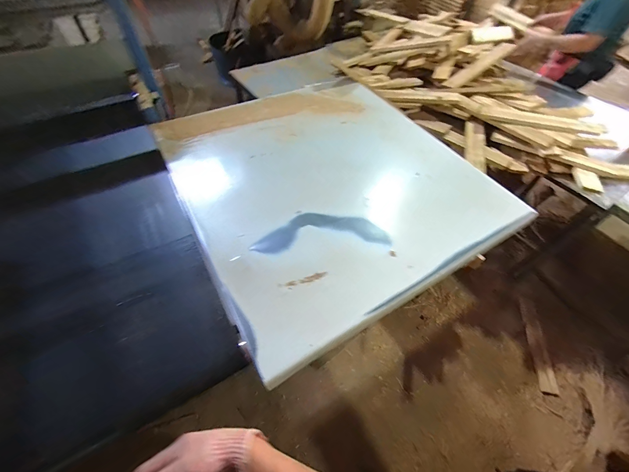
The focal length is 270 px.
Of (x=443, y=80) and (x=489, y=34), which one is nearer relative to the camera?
(x=443, y=80)

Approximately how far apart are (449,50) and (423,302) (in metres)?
1.486

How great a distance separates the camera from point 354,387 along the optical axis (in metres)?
1.325

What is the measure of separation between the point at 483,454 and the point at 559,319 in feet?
2.897

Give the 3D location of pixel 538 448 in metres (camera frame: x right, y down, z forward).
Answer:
(0.967, 0.914, 1.174)

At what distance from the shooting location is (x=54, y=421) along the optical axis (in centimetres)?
44.9

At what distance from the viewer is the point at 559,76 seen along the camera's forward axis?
171.7cm

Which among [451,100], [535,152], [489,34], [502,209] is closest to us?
[502,209]

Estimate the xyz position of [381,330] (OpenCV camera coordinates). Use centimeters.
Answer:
(35.8, 50.0, 144.8)

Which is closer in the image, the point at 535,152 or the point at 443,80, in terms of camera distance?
the point at 535,152

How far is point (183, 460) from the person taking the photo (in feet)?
1.208

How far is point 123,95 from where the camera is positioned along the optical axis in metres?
1.050

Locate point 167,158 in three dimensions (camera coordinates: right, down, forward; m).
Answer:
(-0.477, -0.253, 0.884)

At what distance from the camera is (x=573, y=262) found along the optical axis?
1.499 metres

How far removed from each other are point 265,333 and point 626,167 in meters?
1.687

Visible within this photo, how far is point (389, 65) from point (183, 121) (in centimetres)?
134.9

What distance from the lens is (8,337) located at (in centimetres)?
51.8

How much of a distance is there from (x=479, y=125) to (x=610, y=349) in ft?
4.362

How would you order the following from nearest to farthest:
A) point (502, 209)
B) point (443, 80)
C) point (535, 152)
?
point (502, 209) < point (535, 152) < point (443, 80)

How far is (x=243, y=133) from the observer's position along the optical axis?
2.922 ft

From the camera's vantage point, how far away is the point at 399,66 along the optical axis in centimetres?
165.6

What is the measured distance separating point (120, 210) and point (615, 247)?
215.6cm

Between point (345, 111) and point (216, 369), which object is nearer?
point (216, 369)
